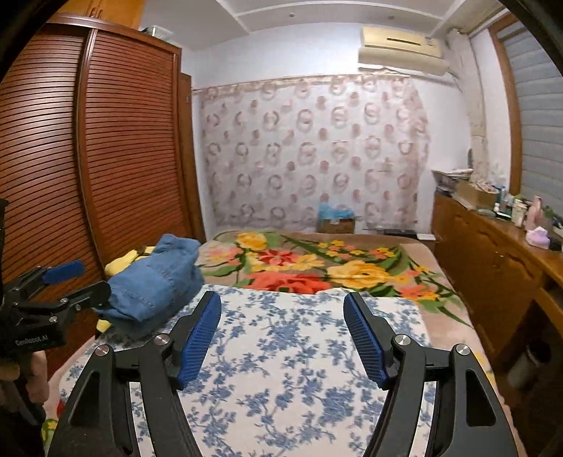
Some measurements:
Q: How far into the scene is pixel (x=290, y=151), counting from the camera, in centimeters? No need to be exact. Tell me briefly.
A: Pixel (x=290, y=151) has a depth from the camera of 206 cm.
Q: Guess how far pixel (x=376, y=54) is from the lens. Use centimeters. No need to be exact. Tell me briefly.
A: Looking through the camera, pixel (x=376, y=54) is about 142 cm away.
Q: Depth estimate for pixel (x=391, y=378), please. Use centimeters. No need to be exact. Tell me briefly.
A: The distance from the camera to pixel (x=391, y=378) is 6 cm.
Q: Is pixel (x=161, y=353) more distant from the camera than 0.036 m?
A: yes
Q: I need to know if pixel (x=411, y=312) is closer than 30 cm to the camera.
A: no
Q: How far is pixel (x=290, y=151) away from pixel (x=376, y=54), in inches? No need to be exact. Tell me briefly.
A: A straight line from pixel (x=290, y=151) to pixel (x=376, y=54) would be 49 in long.
